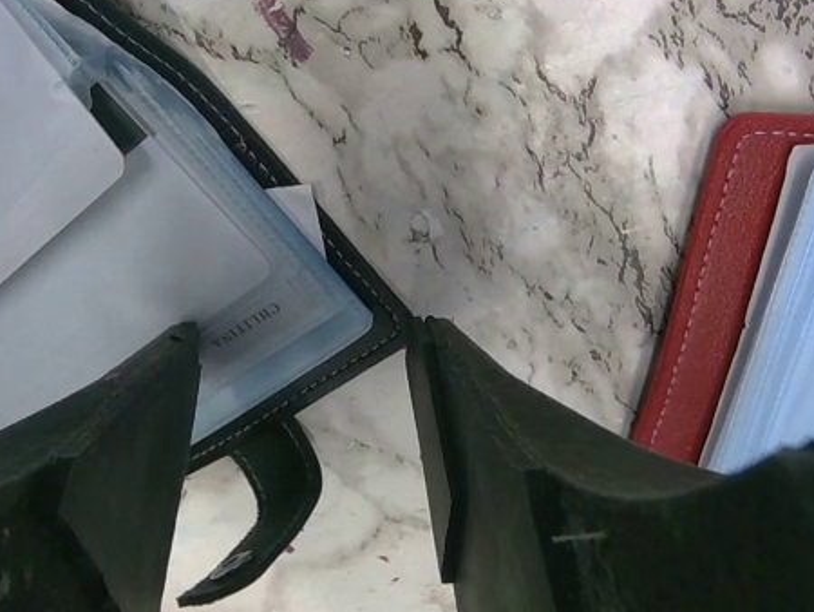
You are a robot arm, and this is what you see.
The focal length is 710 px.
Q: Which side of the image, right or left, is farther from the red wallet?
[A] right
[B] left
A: [B]
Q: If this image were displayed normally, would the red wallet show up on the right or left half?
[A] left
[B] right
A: [B]
